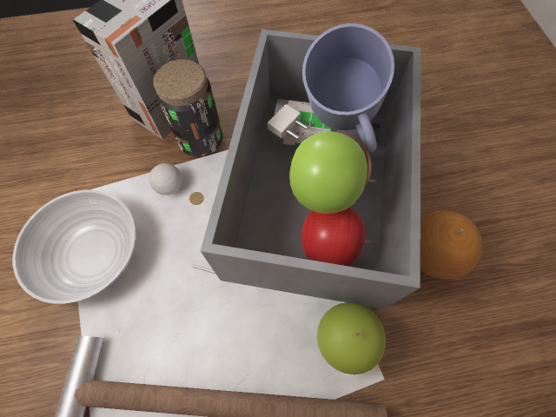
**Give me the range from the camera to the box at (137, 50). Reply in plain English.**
Somewhere near 0.395 m.

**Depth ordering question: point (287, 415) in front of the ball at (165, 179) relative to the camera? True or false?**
true

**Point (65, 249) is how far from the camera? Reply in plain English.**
That's 0.443 m.

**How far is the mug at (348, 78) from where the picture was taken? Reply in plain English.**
It's 0.414 m away.

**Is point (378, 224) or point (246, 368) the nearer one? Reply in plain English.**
It looks like point (246, 368) is nearer.

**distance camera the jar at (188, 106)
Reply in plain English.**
Depth: 0.410 m.

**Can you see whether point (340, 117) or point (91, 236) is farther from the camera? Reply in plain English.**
Point (91, 236) is more distant.

